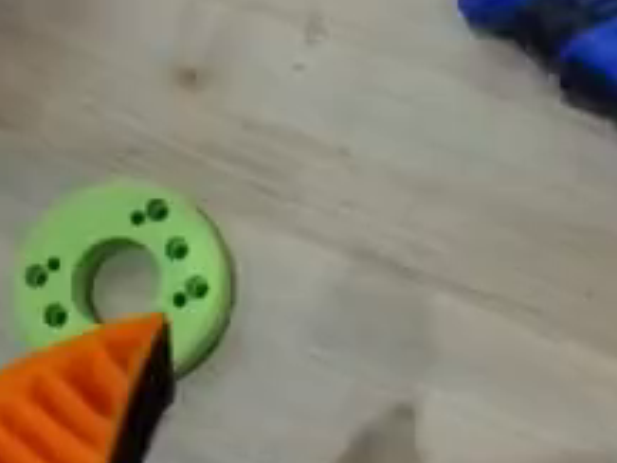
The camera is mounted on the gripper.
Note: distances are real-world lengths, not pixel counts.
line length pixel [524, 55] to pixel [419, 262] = 10.4 cm
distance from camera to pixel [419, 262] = 44.3 cm
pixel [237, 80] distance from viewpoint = 47.1 cm
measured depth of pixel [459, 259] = 44.1 cm
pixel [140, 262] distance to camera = 45.5 cm
